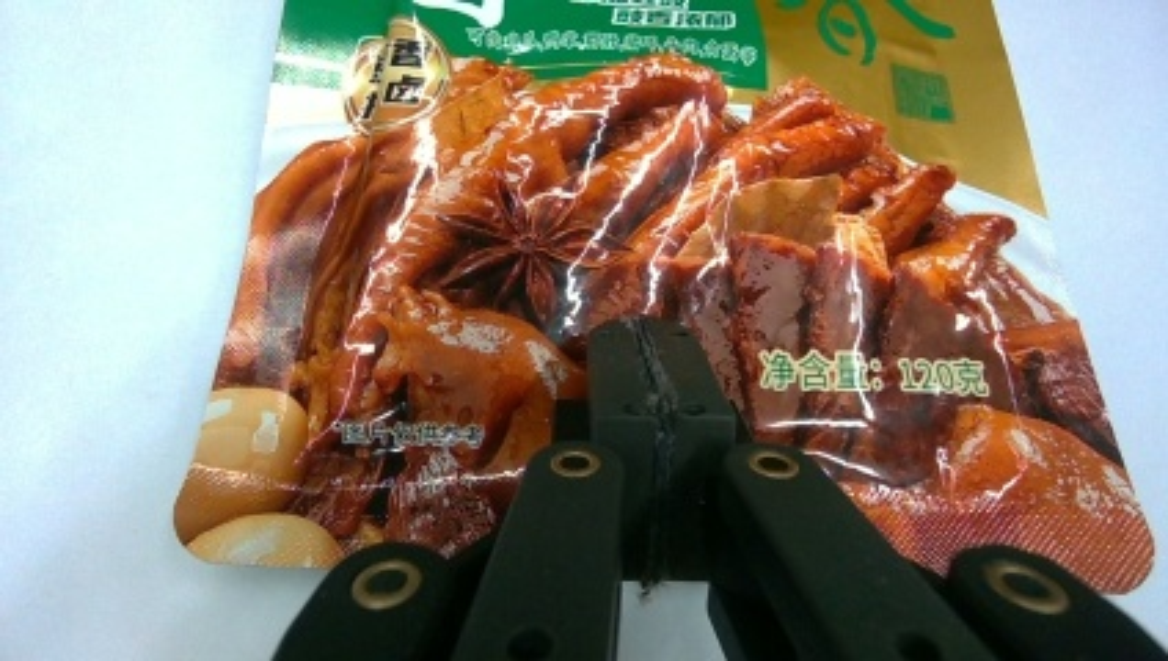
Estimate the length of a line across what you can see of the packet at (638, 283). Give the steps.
Actual span ≈ 16.4 cm
Opposite edges: (243, 271), (1063, 296)
Span in the image = √((1063 - 243)² + (296 - 271)²) = 820 px
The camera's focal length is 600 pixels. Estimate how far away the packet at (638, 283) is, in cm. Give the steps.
Distance from the camera = focal length · actual span / span in the image = 600 · 16.4 / 820 = 12.0 cm
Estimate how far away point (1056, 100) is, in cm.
14.4
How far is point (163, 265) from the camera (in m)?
0.13
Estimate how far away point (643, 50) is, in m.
0.13
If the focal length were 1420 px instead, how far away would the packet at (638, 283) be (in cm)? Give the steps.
Distance from the camera = focal length · actual span / span in the image = 1420 · 16.4 / 820 = 28.4 cm
